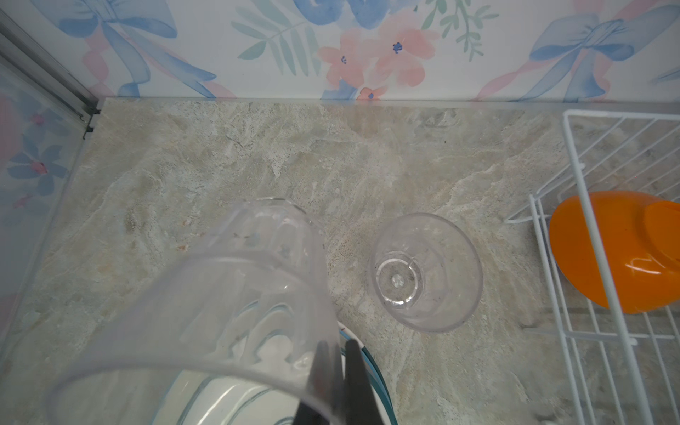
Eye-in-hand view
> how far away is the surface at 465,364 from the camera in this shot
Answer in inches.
9.4 inches
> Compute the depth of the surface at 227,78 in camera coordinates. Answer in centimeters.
33.2 centimeters
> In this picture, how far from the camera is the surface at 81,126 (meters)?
0.354 meters
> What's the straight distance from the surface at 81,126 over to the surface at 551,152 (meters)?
0.672 meters
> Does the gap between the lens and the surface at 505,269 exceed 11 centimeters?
yes
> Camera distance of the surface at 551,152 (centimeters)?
31.8 centimeters
